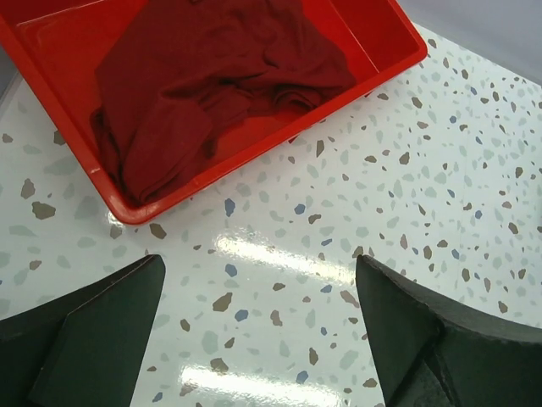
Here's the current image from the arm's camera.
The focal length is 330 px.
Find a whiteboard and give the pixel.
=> I can't answer that: there isn't a whiteboard in the photo.
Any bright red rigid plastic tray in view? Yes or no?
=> Yes.
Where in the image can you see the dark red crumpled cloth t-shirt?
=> (212, 85)
